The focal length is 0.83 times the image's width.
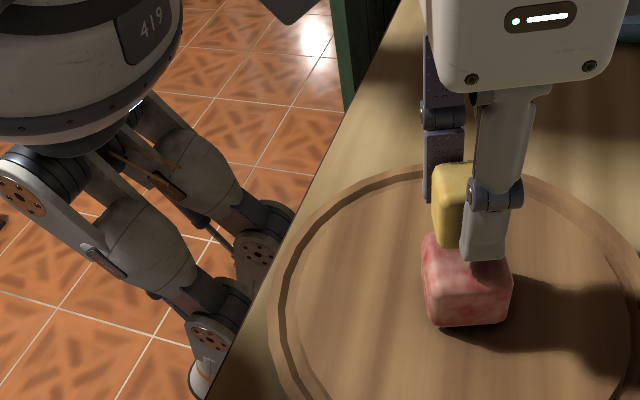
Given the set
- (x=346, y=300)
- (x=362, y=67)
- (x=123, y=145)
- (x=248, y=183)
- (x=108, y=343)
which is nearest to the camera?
(x=346, y=300)

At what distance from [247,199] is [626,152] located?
606 mm

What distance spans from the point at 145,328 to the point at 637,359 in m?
1.205

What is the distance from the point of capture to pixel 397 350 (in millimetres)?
302

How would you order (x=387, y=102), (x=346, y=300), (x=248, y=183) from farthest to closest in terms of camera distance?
1. (x=248, y=183)
2. (x=387, y=102)
3. (x=346, y=300)

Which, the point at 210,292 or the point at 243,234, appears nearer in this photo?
the point at 210,292

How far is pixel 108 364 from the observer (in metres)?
1.252

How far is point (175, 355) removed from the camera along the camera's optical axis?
1.242 m

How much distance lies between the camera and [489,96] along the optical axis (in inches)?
6.66

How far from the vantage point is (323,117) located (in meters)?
1.761

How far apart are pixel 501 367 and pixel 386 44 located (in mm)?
363

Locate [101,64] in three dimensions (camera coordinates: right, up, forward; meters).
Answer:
(-0.213, 0.132, 0.518)

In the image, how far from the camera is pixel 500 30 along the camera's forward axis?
0.148 m

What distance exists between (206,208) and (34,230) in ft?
3.275

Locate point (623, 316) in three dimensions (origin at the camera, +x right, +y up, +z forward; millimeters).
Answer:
(170, -65, 297)

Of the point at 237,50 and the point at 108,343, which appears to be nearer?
the point at 108,343

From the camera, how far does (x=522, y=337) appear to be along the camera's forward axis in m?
0.297

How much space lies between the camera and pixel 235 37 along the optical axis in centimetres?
219.8

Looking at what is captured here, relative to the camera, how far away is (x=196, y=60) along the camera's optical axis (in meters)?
2.118

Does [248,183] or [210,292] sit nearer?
[210,292]

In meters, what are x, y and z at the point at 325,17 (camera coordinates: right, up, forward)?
(0.023, 0.756, 2.204)

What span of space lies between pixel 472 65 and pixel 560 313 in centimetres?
20.3

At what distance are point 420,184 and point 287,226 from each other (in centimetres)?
55.3
